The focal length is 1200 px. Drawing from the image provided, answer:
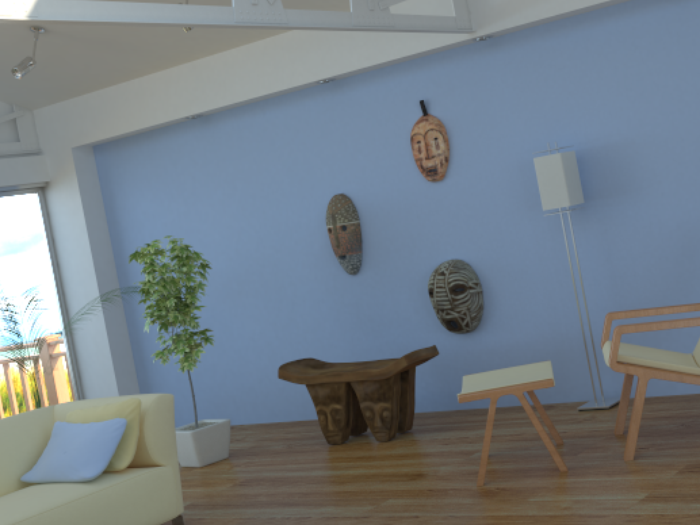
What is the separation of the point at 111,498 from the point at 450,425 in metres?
2.27

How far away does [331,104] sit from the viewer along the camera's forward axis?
780 centimetres

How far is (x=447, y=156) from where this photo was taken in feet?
23.9

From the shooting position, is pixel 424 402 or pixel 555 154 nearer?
pixel 555 154

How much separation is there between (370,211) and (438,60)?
3.62 ft

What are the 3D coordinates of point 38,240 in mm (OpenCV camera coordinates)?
(-2336, -174, 9295)

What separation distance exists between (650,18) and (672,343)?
1.80 metres

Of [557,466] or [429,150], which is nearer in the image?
[557,466]

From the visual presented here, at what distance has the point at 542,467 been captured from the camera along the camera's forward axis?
5590 millimetres

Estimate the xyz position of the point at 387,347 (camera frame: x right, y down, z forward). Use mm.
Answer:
(249, 546, 7805)

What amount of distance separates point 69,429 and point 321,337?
2.52 m

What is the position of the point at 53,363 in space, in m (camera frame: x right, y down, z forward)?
(-2.21, 0.75, 9.27)

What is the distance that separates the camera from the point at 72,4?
4615mm

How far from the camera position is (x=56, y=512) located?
530cm

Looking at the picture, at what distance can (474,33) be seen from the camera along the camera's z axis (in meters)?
6.83

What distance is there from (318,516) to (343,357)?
254 centimetres

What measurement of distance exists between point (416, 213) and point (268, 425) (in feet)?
6.43

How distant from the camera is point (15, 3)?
4413 millimetres

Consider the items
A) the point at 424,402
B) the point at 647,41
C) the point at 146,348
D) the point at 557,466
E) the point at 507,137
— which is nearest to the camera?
the point at 557,466

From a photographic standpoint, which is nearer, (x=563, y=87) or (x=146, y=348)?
(x=563, y=87)

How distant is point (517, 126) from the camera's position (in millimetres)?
6975

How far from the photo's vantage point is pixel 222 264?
8602 mm

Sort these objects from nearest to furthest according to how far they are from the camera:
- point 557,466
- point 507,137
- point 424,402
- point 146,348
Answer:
1. point 557,466
2. point 507,137
3. point 424,402
4. point 146,348
